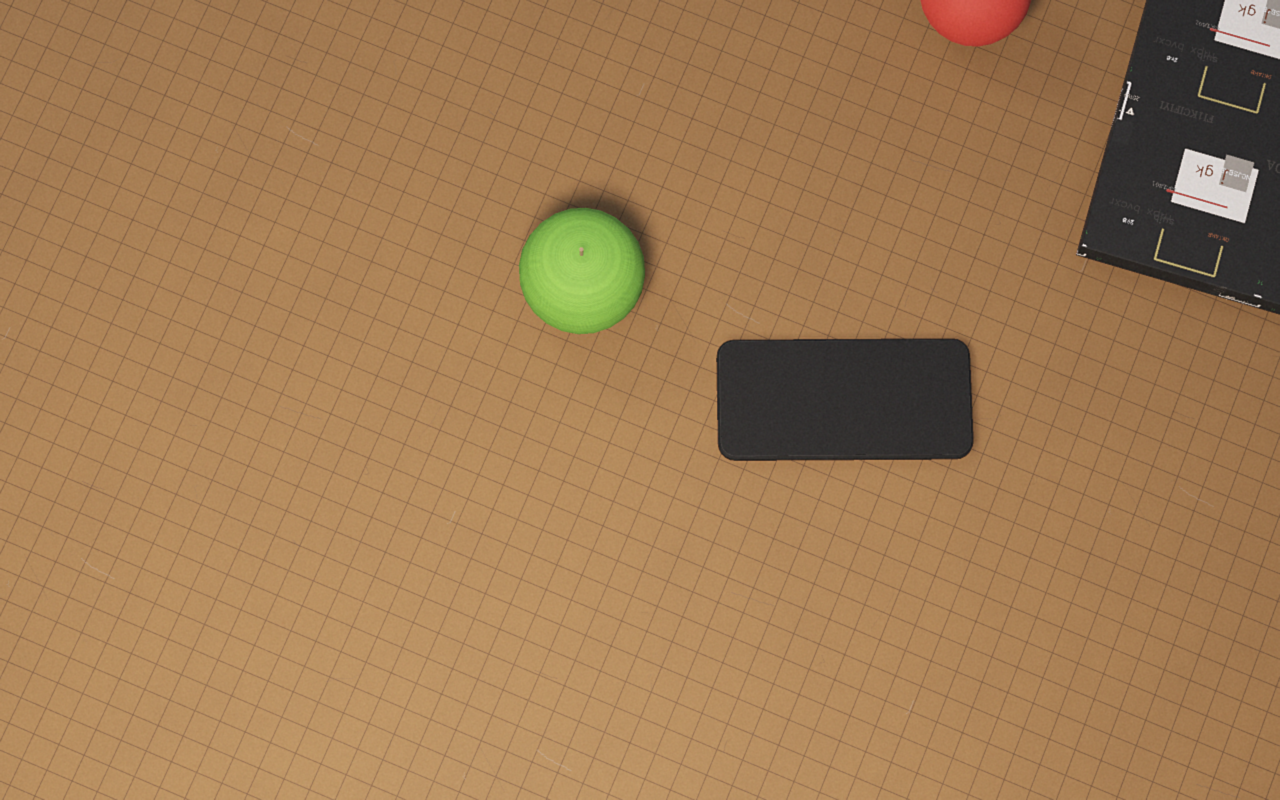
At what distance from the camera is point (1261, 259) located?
1.678 meters

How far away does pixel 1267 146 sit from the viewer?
5.566ft

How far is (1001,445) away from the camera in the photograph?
5.472 feet

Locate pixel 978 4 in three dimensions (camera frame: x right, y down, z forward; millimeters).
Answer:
(212, -248, 1673)

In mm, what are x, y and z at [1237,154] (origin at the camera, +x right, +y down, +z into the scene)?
(379, -156, 1695)

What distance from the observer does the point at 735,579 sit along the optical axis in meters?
1.645

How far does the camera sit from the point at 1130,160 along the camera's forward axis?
1.693 metres

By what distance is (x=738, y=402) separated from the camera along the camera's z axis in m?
1.664

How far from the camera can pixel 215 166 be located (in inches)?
67.10

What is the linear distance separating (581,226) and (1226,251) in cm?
40.8

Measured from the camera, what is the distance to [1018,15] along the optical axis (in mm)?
1687

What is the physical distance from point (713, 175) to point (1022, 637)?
1.153 feet

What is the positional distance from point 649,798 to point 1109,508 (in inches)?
13.29
